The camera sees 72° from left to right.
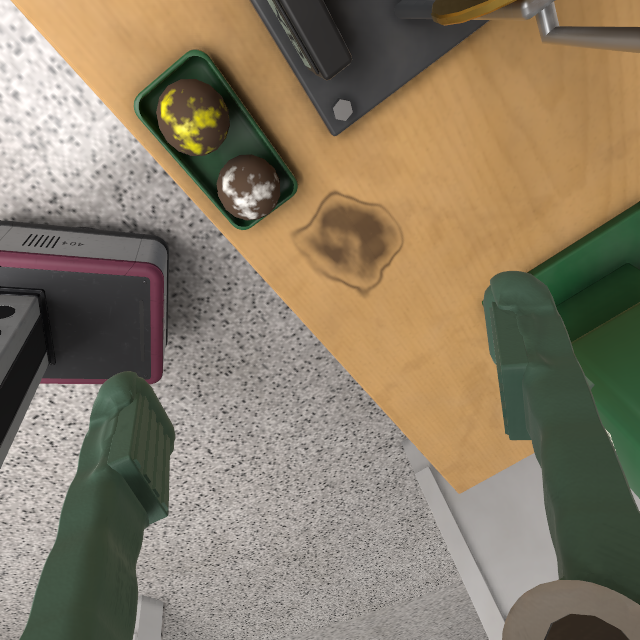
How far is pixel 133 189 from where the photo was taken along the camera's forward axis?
1.160 m

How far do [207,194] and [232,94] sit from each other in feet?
0.221

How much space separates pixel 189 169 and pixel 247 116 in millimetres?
53

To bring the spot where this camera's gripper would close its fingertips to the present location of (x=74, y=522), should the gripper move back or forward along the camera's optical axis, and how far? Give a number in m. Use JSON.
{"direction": "back", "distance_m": 0.045}

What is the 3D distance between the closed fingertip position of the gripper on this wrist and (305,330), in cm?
140.7

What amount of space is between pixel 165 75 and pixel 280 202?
0.106 metres

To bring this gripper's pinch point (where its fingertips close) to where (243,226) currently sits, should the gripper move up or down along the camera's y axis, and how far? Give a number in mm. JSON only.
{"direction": "up", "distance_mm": 83}

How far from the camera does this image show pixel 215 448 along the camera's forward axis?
70.27 inches

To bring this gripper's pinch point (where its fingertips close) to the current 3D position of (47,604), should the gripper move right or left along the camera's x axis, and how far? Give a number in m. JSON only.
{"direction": "left", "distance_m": 0.045}

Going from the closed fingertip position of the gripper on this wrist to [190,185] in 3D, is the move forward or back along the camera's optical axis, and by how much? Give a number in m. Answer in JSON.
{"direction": "forward", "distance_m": 0.181}

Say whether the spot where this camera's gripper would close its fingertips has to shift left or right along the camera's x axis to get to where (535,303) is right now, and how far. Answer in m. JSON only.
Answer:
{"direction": "right", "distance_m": 0.054}

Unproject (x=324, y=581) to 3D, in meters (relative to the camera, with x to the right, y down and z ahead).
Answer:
(0.027, 1.576, 2.633)

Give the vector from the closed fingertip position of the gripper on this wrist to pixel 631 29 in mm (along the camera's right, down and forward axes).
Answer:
(107, -112, 13)

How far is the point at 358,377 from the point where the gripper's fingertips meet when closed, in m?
0.331

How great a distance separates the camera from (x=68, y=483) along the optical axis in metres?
1.724

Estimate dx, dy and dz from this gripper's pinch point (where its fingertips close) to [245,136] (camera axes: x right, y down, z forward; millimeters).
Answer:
(-51, -140, 167)

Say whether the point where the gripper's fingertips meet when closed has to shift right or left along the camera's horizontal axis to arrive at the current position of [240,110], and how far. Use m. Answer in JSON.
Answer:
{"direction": "left", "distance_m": 0.052}

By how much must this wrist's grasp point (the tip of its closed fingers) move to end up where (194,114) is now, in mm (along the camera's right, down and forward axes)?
(-71, -131, 115)

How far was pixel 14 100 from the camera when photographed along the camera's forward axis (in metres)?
1.000

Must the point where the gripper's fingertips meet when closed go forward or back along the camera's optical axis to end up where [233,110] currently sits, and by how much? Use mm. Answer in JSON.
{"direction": "forward", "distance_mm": 157}
